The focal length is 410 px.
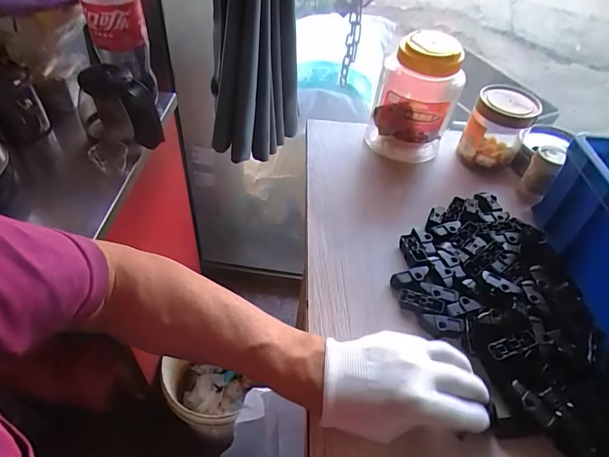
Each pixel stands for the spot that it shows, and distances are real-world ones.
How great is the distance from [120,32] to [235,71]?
0.575 feet

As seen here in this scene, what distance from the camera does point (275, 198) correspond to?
1.387m

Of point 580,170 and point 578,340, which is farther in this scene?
point 580,170

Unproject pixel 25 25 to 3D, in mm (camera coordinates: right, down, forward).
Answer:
(-388, -283, 569)

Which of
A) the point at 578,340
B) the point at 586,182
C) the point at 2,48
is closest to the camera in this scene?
the point at 578,340

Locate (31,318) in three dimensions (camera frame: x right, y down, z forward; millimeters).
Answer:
(-199, 65, 297)

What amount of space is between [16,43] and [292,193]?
85.7 cm

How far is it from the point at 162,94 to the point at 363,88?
64.1cm

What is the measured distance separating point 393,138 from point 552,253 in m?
0.268

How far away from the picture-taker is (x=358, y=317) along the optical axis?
45.6cm

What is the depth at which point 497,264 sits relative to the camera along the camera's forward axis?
0.492m

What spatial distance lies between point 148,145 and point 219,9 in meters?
0.229

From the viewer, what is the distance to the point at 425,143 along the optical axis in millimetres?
631

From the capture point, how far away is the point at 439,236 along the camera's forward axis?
1.698 feet

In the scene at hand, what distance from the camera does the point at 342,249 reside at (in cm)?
52.9

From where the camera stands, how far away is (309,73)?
1.192 meters

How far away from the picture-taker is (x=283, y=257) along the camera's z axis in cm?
129.9

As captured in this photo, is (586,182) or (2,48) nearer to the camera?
(586,182)

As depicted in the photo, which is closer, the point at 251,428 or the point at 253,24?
the point at 253,24

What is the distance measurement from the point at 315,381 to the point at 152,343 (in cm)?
15.6

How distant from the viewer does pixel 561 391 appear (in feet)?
1.205

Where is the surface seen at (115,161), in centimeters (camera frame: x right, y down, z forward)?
(-28.8, -10.2, 62.4)

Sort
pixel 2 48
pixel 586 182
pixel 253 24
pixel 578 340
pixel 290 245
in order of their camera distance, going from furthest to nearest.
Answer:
pixel 290 245 → pixel 2 48 → pixel 253 24 → pixel 586 182 → pixel 578 340
